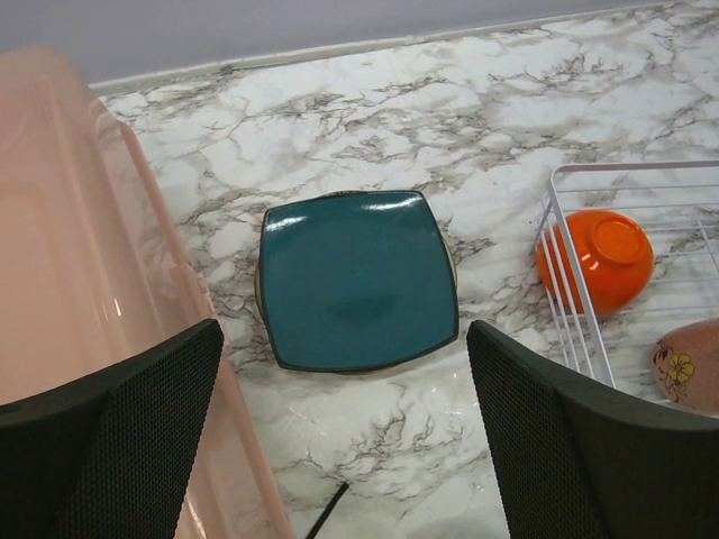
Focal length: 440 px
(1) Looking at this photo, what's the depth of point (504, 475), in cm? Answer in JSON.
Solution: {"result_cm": 11.3}
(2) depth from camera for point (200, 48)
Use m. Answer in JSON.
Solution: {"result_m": 0.581}
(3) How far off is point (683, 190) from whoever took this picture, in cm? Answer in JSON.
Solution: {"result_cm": 53.6}
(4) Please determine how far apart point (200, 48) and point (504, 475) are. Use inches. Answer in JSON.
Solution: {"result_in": 25.2}
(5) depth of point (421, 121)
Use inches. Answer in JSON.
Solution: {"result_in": 22.2}
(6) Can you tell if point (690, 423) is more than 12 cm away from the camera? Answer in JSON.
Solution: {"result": false}
